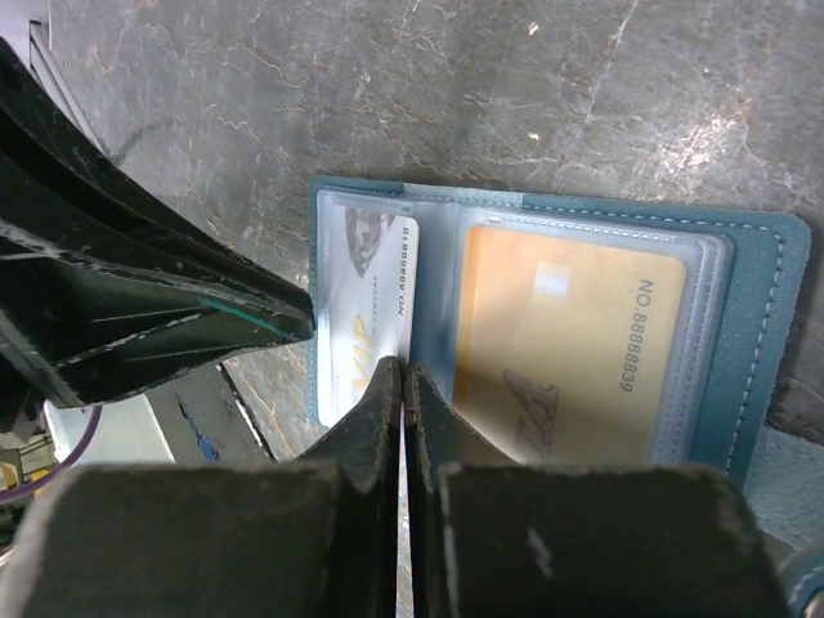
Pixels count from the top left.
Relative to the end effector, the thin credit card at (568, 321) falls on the right.
